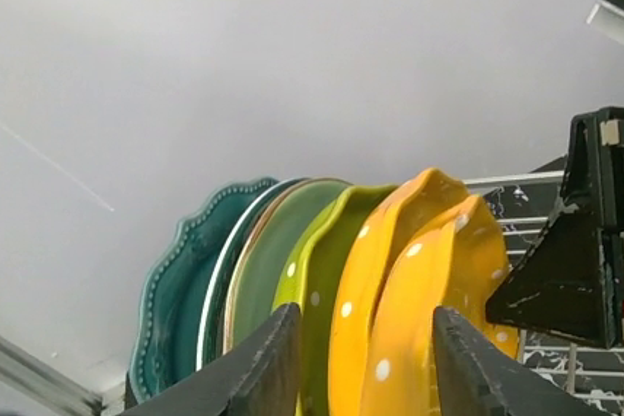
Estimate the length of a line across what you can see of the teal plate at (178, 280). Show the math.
Physical size ≈ 12.5 cm
Opposite edges: (136, 399), (232, 184)
Apparent size = √((232 − 136)² + (399 − 184)²) = 235 px
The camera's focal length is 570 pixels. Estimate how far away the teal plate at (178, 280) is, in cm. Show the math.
Distance = focal length × physical size ÷ apparent size = 570 × 12.5 ÷ 235 = 30.3 cm
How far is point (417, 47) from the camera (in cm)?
58.9
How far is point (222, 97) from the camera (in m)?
0.563
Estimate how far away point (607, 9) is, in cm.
23.6
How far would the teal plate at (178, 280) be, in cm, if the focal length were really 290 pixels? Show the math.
Distance = focal length × physical size ÷ apparent size = 290 × 12.5 ÷ 235 = 15.4 cm
